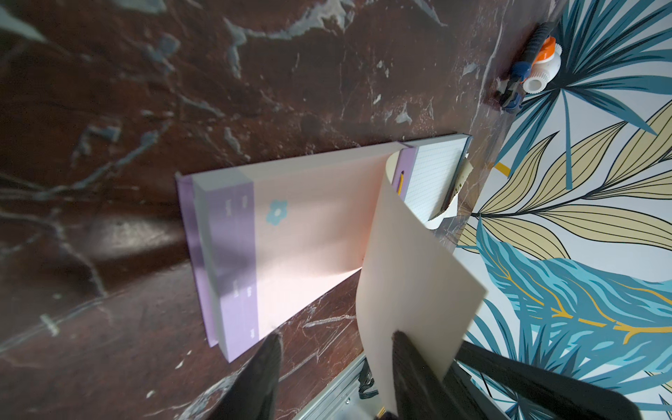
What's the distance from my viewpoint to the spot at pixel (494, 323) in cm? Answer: 61.9
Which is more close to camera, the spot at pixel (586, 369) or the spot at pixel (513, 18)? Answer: spot at pixel (513, 18)
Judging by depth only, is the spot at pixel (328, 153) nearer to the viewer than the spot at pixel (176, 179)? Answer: no
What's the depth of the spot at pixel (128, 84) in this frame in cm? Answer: 6.7
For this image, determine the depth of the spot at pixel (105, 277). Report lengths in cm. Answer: 8.1
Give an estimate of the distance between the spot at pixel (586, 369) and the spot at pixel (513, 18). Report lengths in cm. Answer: 67.2
